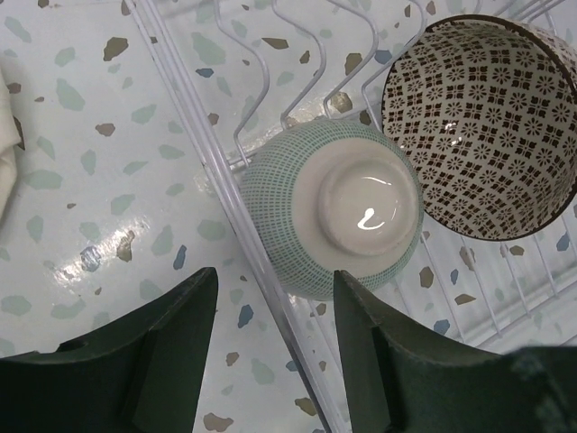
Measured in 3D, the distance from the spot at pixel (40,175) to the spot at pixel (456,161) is 0.260 meters.
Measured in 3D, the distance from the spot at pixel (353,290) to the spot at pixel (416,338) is 0.038 meters.
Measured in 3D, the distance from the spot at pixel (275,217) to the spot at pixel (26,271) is 0.161 meters.
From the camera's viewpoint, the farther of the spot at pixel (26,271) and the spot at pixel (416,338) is the spot at pixel (26,271).
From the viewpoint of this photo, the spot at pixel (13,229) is 0.208 meters away.
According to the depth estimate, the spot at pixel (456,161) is 0.224 meters from the camera.
